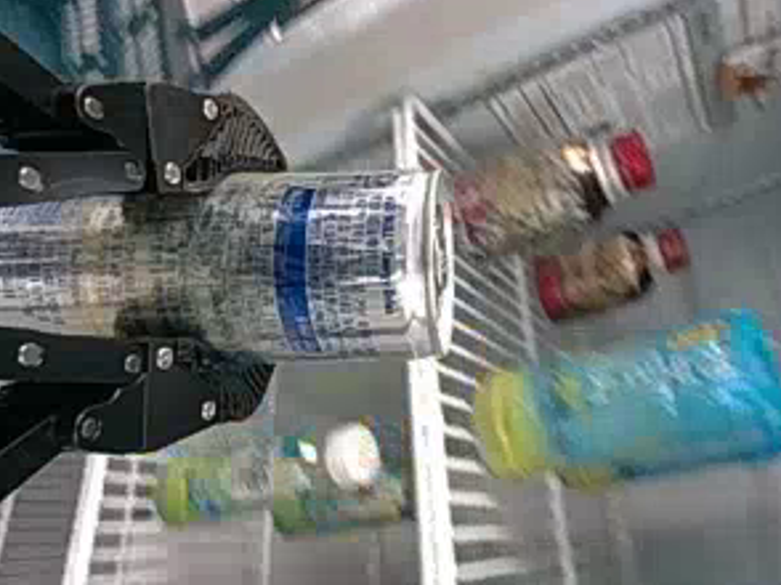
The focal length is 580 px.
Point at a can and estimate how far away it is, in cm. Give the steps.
Position in the image: (290, 267)
Edge pixels: (217, 187), (217, 347)
Size in pixels = 347 - 187 = 160 px
Actual size ≈ 4.2 cm
Depth = focal length × actual size / size in pixels = 580 × 4.2 / 160 = 15.2 cm
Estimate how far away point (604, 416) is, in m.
0.298
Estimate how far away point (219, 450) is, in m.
0.436
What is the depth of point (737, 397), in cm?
27.3
